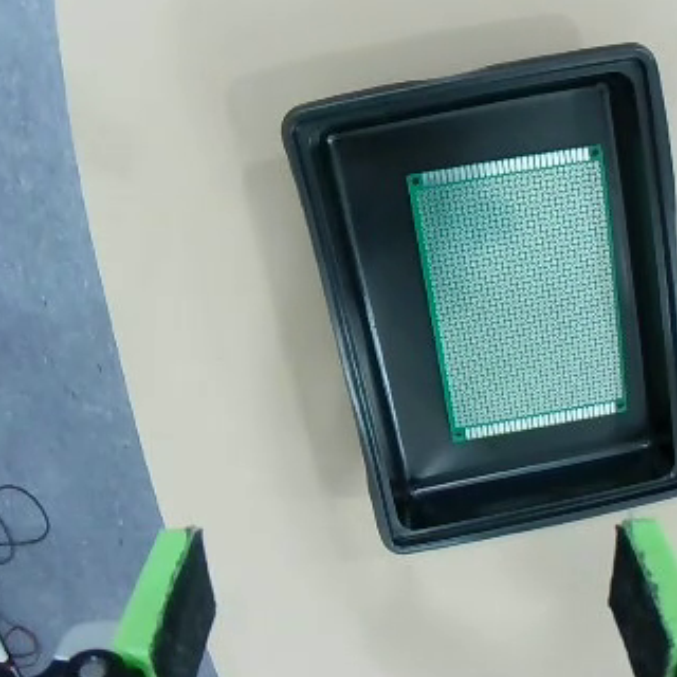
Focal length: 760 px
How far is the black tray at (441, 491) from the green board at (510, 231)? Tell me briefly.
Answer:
Somewhere around 0.120 meters.
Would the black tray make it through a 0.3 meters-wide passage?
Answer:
Yes.
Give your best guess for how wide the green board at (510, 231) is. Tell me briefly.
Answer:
0.078 meters, roughly.
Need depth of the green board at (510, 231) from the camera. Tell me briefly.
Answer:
0.304 meters from the camera.
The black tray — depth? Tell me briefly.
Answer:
Somewhere near 0.335 meters.
